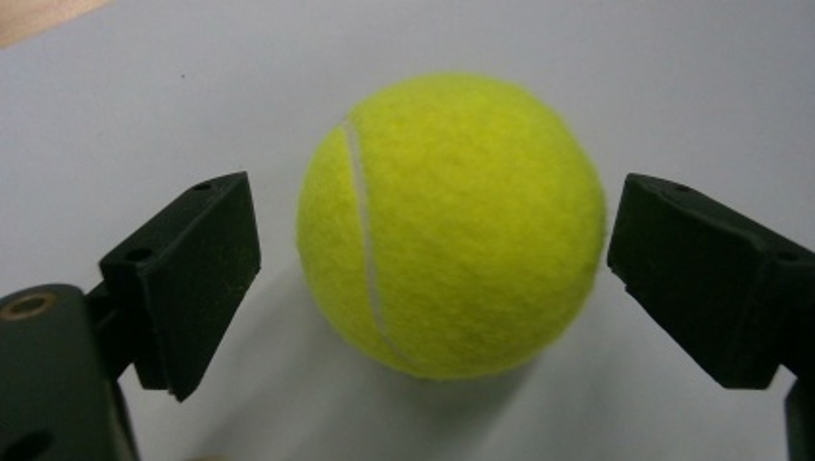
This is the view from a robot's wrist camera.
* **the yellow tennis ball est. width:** 2.3 inches
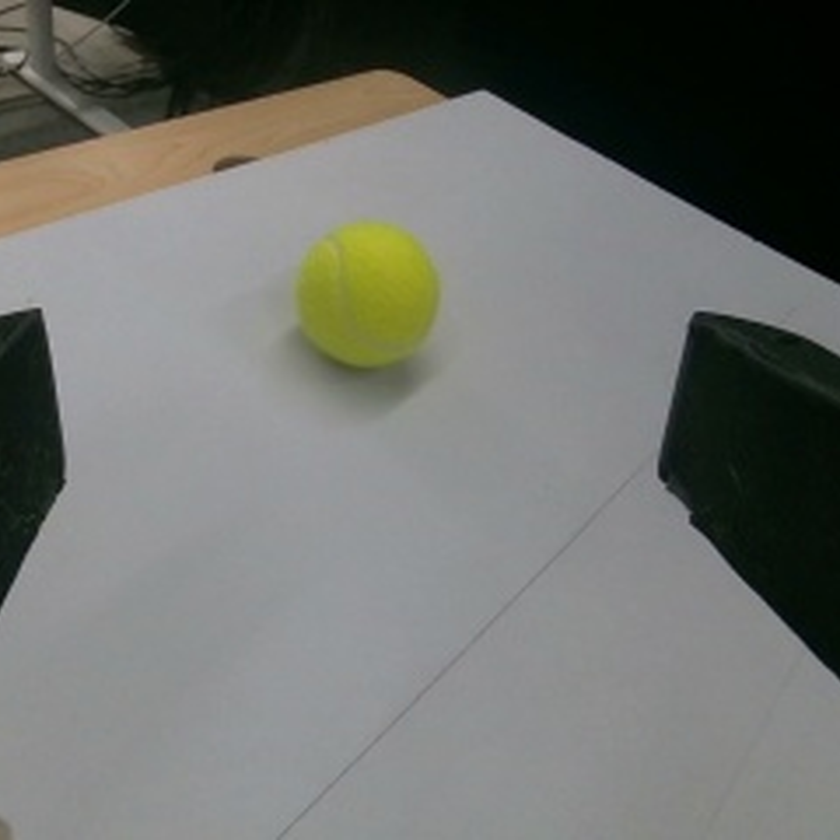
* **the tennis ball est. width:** 2.5 inches
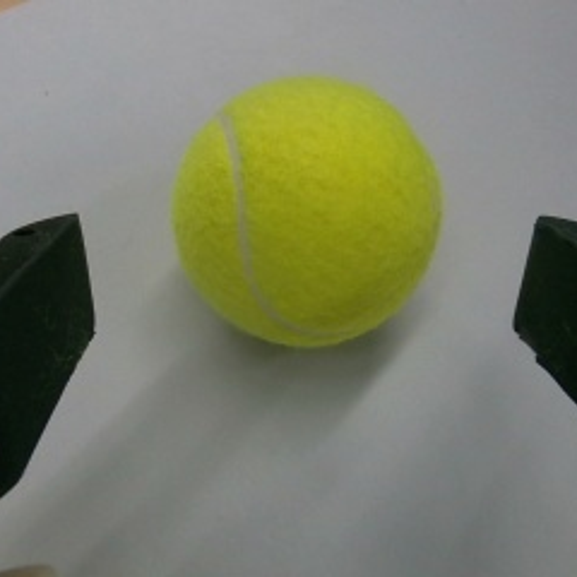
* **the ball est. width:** 2.4 inches
